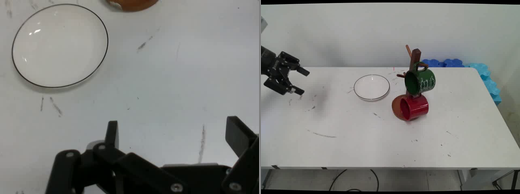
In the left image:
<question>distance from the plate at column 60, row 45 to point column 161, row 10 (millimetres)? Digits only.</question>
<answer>215</answer>
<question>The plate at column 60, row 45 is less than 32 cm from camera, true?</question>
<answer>No</answer>
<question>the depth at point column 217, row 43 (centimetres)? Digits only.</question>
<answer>47.0</answer>
